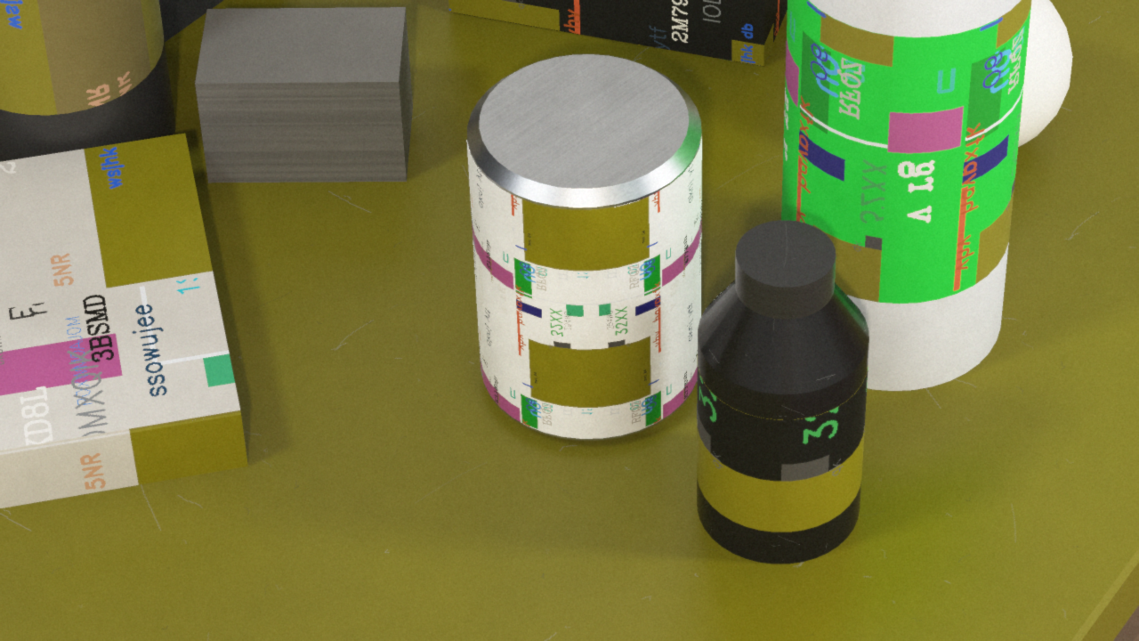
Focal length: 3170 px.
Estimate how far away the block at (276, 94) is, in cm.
114.1
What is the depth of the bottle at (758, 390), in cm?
97.5
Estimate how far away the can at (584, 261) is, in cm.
103.5
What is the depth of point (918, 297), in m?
1.03
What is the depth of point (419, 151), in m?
1.16
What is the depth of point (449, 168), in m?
1.15
